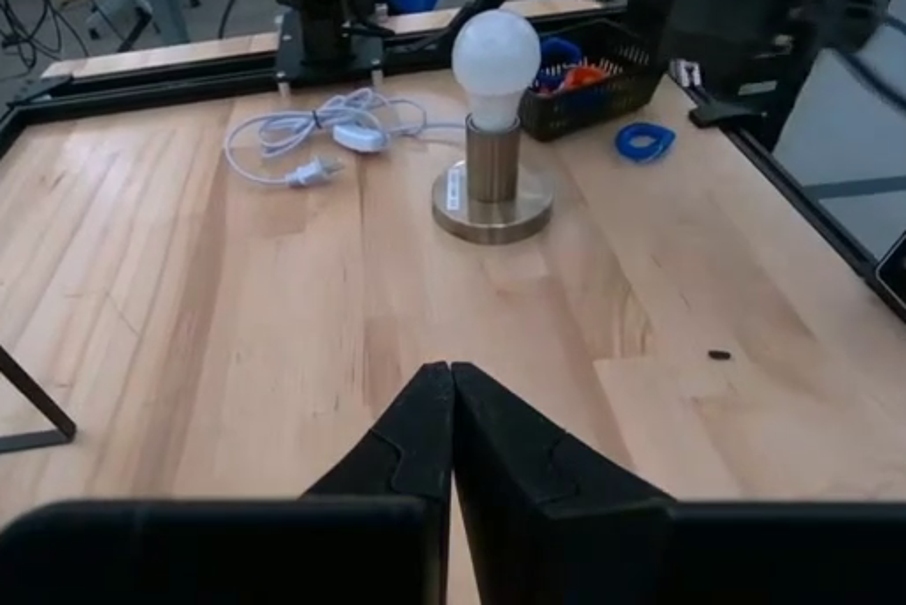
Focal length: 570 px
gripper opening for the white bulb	54 mm.
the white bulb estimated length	79 mm.
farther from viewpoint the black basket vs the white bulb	The black basket.
